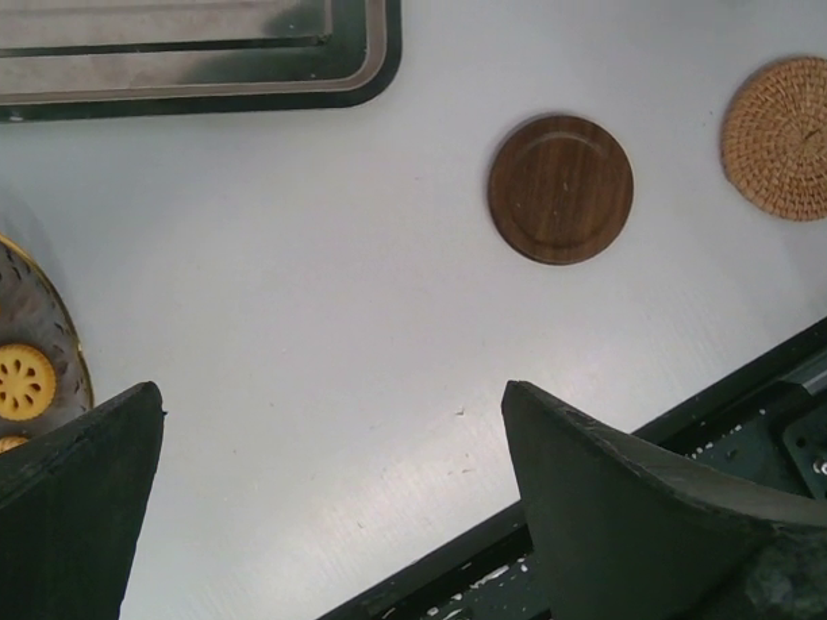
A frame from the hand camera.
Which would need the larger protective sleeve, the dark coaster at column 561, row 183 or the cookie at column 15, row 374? The dark coaster
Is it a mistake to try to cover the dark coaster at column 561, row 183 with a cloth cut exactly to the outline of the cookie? Yes
